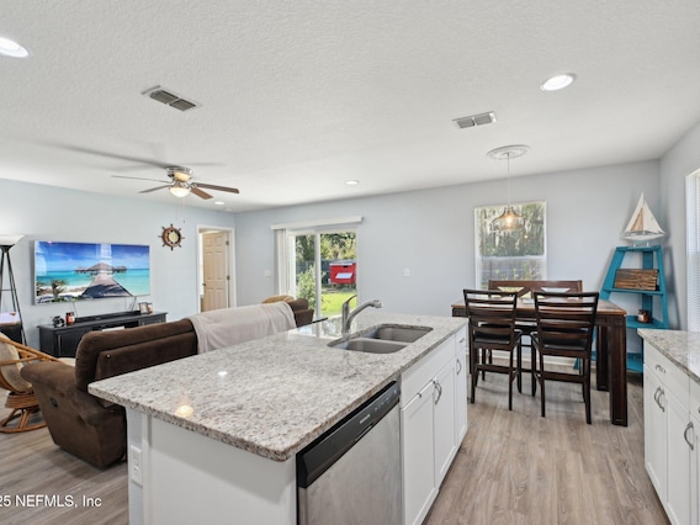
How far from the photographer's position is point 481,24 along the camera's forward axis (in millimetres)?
1526

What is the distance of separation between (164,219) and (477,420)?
5.41 m

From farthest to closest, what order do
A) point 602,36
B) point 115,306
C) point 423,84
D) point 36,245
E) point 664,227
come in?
point 115,306 > point 36,245 > point 664,227 > point 423,84 > point 602,36

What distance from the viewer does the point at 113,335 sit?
213 centimetres

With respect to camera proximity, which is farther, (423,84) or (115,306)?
(115,306)

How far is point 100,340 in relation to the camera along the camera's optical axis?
6.77ft

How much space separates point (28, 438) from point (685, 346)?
432 centimetres

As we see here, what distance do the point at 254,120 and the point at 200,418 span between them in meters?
2.20

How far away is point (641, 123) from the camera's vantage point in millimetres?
2671

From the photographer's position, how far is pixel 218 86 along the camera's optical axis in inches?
81.9

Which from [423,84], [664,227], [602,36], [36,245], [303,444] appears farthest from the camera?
[36,245]

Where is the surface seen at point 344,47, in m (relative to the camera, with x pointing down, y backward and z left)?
(-1.07, -1.70, 0.03)

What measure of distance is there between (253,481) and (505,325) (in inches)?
103

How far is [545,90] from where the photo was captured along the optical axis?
6.98 feet

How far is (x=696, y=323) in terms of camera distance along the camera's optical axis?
2.87 m

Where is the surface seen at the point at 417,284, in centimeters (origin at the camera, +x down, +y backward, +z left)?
(32, -512, -102)

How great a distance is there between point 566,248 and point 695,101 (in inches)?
81.4

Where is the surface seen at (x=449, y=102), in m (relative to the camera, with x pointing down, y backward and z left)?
(-1.08, -2.30, -0.67)

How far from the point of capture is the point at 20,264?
4262 mm

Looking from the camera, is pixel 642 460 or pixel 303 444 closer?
pixel 303 444

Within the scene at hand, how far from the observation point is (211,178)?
421cm

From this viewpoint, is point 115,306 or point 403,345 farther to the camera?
point 115,306

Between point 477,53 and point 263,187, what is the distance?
3.53 m
